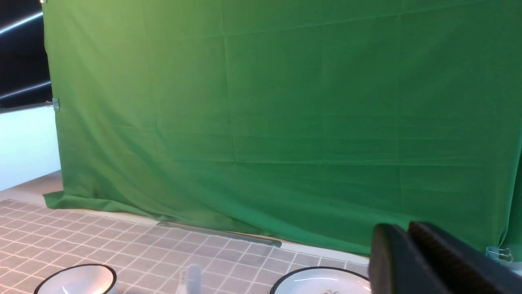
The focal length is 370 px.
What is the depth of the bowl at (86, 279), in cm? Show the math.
Real size ≈ 10.8 cm
Opposite edges: (46, 278), (116, 278)
Apparent size = 116 - 46 = 70 px
Depth = focal length × real size / apparent size = 370 × 10.8 / 70 = 57.1 cm
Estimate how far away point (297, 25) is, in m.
0.706
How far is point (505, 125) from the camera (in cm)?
62.1
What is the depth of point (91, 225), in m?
0.853
